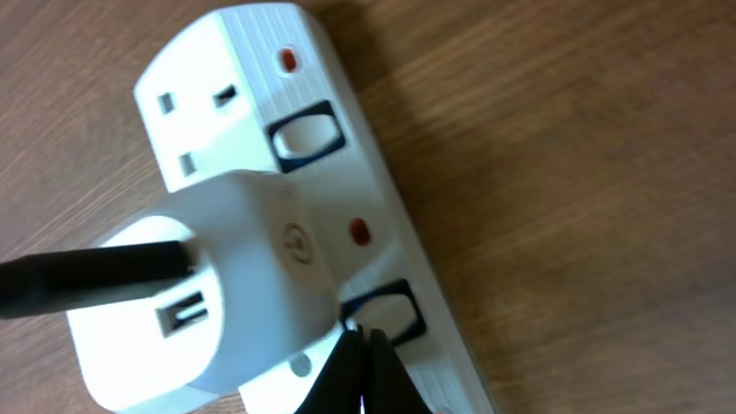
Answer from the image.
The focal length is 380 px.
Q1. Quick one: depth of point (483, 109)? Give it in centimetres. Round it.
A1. Approximately 11 centimetres.

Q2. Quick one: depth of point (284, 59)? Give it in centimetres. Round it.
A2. Approximately 11 centimetres.

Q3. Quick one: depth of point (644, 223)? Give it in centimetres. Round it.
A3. Approximately 10 centimetres.

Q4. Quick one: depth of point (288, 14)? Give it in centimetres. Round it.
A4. Approximately 11 centimetres.

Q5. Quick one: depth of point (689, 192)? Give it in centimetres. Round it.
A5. Approximately 9 centimetres.

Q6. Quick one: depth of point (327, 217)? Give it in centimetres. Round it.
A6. Approximately 10 centimetres.

